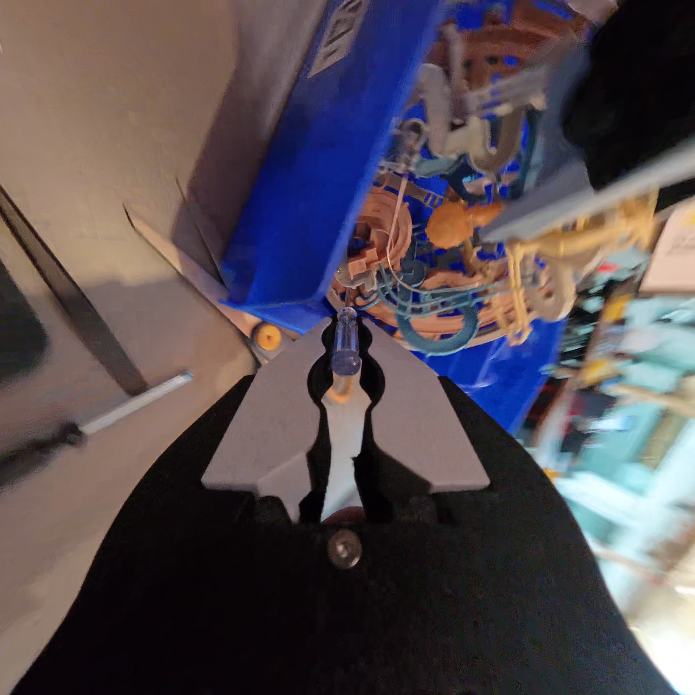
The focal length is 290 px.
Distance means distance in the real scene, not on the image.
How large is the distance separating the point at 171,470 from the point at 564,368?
481.5 cm

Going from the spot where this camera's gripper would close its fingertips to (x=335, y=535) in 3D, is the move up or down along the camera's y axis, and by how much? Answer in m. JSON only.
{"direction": "down", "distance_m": 0.048}

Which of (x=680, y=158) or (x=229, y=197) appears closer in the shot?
(x=680, y=158)

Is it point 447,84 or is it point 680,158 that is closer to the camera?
point 680,158

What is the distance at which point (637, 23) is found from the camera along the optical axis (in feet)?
0.268

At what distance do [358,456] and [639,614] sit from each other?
23.754 ft

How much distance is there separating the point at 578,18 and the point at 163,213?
0.727 feet

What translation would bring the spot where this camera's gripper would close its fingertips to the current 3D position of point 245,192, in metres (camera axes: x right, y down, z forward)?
(-0.061, -0.077, 0.020)

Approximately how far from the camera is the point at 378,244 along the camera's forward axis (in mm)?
180

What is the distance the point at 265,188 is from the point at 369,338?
109 mm

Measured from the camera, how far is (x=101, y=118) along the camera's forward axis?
123mm

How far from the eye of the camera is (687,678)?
12.529 feet

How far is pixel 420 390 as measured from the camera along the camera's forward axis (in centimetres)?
8.9

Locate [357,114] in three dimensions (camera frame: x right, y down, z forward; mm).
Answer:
(4, -91, 114)

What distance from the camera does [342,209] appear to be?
102 mm

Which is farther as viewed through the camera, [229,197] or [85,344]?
[229,197]

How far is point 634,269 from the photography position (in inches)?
119.16

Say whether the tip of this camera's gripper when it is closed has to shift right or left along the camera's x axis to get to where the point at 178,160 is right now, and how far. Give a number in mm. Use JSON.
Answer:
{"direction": "left", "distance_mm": 85}

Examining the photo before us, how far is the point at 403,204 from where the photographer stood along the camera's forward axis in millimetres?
179

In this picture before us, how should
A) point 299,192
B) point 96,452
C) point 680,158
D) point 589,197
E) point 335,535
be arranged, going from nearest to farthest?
1. point 335,535
2. point 680,158
3. point 589,197
4. point 299,192
5. point 96,452

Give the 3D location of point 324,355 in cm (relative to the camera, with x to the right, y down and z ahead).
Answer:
(-0.8, 0.3, 10.4)

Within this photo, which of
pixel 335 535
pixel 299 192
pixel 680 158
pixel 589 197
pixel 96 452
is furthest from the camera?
pixel 96 452

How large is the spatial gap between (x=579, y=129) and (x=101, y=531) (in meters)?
0.299

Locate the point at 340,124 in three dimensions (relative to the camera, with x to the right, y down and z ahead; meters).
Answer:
(-0.003, -0.093, 0.121)

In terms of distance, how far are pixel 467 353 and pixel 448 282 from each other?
80 mm

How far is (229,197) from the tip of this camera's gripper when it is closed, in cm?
10.0

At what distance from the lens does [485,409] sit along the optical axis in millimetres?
462
